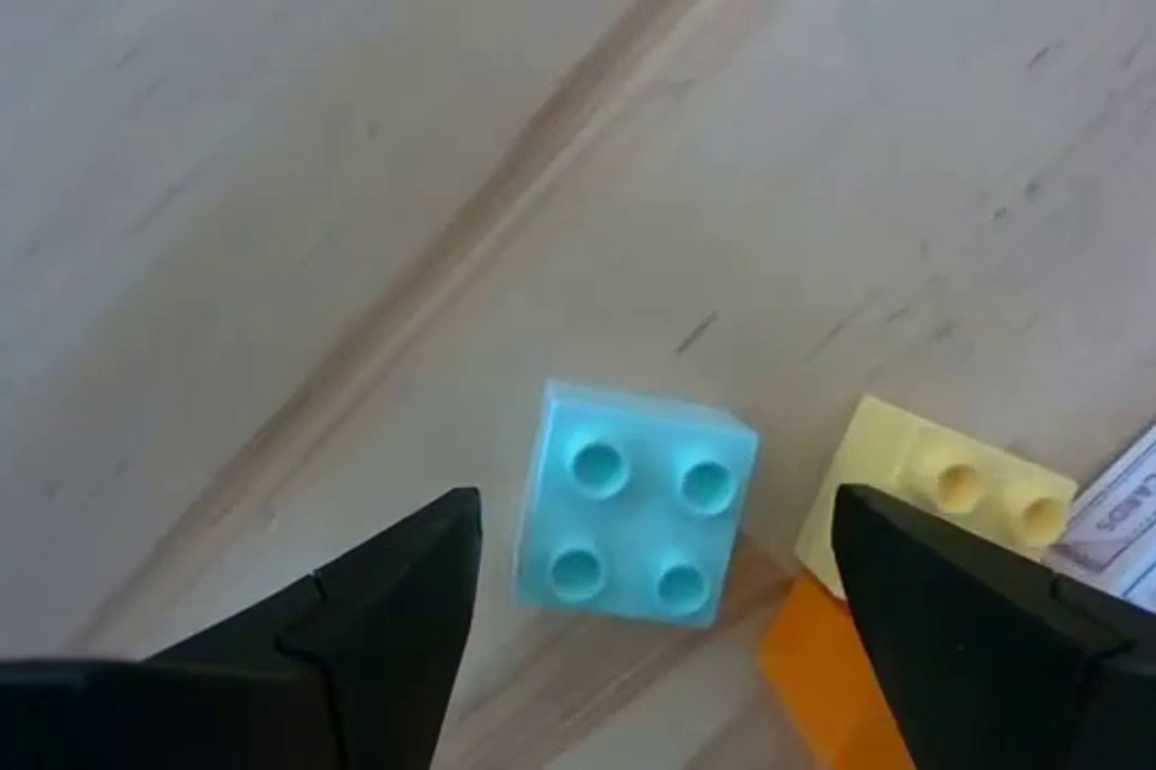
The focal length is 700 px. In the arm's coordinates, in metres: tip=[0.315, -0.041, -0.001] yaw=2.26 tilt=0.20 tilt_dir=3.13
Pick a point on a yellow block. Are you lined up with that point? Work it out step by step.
Yellow block: at (906, 456)
Going straight down, the gripper lands at: (665, 512)
Offset right in the picture: about 0.037 m
Offset up in the picture: about 0.009 m
Picture right, in the arm's axes = (cos(yaw), sin(yaw)) = (cos(2.26), sin(2.26)) = (-0.636, 0.772)
Picture up, in the arm's axes = (-sin(yaw), cos(yaw)) = (-0.772, -0.636)
Move = offset right * picture right + offset up * picture up = 0.037 * (-0.636, 0.772) + 0.009 * (-0.772, -0.636) = (-0.030, 0.023) m
Target = tip + move = (0.315, -0.041) + (-0.030, 0.023) = (0.285, -0.018) m
Length of the move = sqrt((-0.030)^2 + 0.023^2) = 0.038 m
Lined up (within 0.02 m)? 0.038 >= 0.02, so no
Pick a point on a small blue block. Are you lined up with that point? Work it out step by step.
Small blue block: at (641, 471)
Going straight down, the gripper lands at: (665, 512)
Offset right in the picture: about -0.005 m
Offset up in the picture: about 0.008 m
Picture right, in the arm's axes = (cos(yaw), sin(yaw)) = (cos(2.26), sin(2.26)) = (-0.636, 0.772)
Picture up, in the arm's axes = (-sin(yaw), cos(yaw)) = (-0.772, -0.636)
Move = offset right * picture right + offset up * picture up = -0.005 * (-0.636, 0.772) + 0.008 * (-0.772, -0.636) = (-0.003, -0.009) m
Target = tip + move = (0.315, -0.041) + (-0.003, -0.009) = (0.312, -0.050) m
Length of the move = sqrt((-0.003)^2 + (-0.009)^2) = 0.009 m
Lined up (within 0.02 m)? 0.009 < 0.02, so yes
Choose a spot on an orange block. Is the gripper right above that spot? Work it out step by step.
Orange block: at (812, 655)
Going straight down, the gripper lands at: (665, 512)
Offset right in the picture: about 0.024 m
Offset up in the picture: about -0.025 m
Picture right, in the arm's axes = (cos(yaw), sin(yaw)) = (cos(2.26), sin(2.26)) = (-0.636, 0.772)
Picture up, in the arm's axes = (-sin(yaw), cos(yaw)) = (-0.772, -0.636)
Move = offset right * picture right + offset up * picture up = 0.024 * (-0.636, 0.772) + (-0.025) * (-0.772, -0.636) = (0.004, 0.034) m
Target = tip + move = (0.315, -0.041) + (0.004, 0.034) = (0.319, -0.007) m
Length of the move = sqrt(0.004^2 + 0.034^2) = 0.034 m
Lined up (within 0.02 m)? 0.034 >= 0.02, so no
